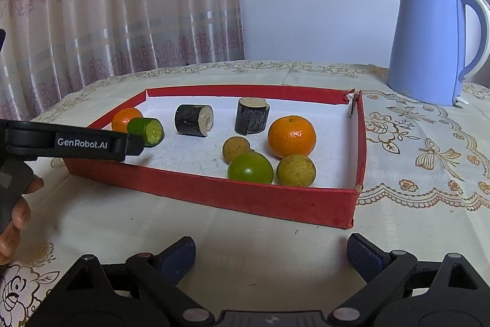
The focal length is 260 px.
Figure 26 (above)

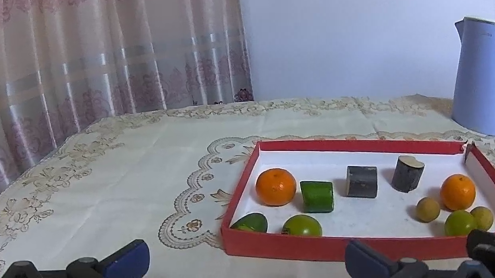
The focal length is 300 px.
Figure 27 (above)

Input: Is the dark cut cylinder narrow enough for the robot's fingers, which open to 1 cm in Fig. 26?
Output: No.
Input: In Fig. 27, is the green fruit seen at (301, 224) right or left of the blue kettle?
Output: Left.
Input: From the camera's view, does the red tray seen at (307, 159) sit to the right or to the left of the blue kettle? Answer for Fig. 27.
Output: Left.
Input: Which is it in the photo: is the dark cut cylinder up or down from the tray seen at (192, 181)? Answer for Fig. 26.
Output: Up.
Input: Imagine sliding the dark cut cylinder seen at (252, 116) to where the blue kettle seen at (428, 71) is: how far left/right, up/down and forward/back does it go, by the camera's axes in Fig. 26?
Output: Right by 29.4 cm, up by 12.0 cm and forward by 9.0 cm.
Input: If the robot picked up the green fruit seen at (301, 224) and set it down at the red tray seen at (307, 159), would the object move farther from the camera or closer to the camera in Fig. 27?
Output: Farther.
